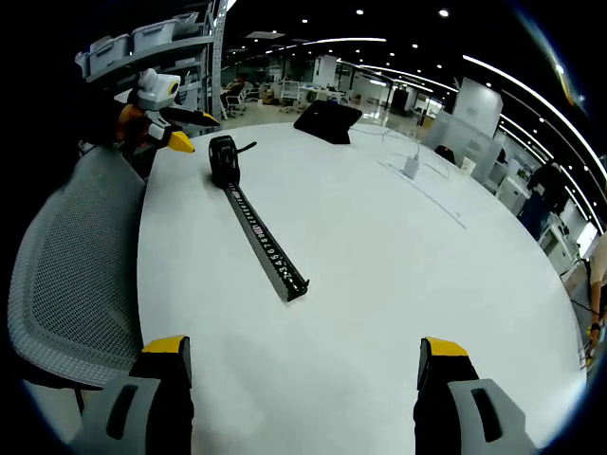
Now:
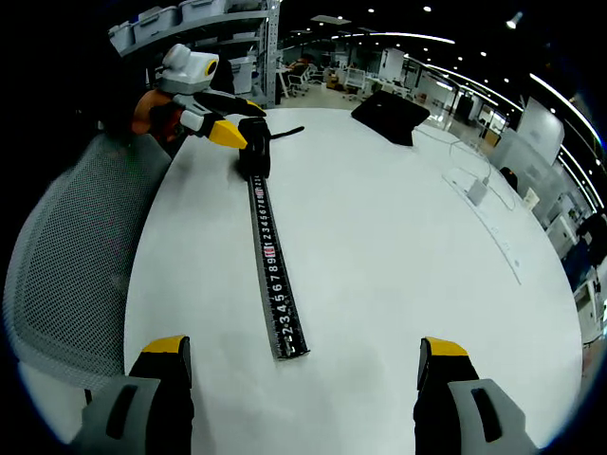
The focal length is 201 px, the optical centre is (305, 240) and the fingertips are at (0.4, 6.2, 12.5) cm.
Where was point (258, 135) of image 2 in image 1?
[228, 148]
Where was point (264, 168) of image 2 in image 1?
[235, 177]
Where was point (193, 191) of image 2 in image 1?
[177, 202]
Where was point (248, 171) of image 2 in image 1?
[222, 181]
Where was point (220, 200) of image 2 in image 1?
[203, 208]
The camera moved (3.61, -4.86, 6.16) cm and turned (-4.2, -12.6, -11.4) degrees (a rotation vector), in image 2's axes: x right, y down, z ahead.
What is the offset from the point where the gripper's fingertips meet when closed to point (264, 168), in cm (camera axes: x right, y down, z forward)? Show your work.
In image 1: (235, 177)
Lens distortion: too large to triangulate
Estimated depth ≈ 27.7 cm
Right of the camera ≈ -6.0 cm
Down from the camera ≈ -10.6 cm
Offset = (right, down, depth) − fingertips = (-6.0, -10.6, 27.7) − (0.4, 6.2, 12.5) = (-6.4, -16.8, 15.2) cm
Would the fingertips close on that exact spot? no
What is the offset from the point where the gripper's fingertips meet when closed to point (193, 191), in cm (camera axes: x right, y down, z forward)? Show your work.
In image 1: (177, 202)
Lens distortion: too large to triangulate
Estimated depth ≈ 26.6 cm
Right of the camera ≈ -17.1 cm
Down from the camera ≈ -7.4 cm
Offset = (right, down, depth) − fingertips = (-17.1, -7.4, 26.6) − (0.4, 6.2, 12.5) = (-17.5, -13.6, 14.1) cm
Would the fingertips close on that exact spot? no
